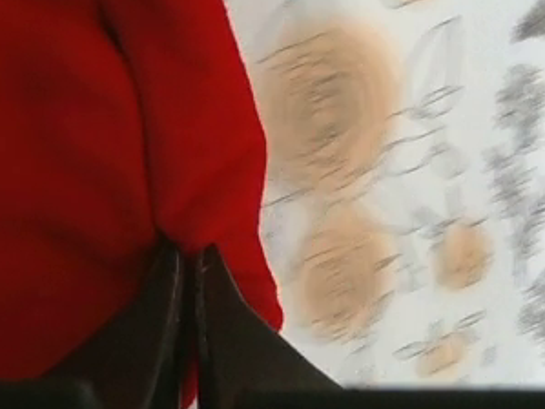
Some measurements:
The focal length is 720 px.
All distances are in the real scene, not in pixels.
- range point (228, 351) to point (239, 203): 2 in
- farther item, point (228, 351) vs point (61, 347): point (61, 347)
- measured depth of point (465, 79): 7 in
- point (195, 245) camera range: 5 in
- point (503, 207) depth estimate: 8 in
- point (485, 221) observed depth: 8 in
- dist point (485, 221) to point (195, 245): 4 in
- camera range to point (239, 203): 5 in
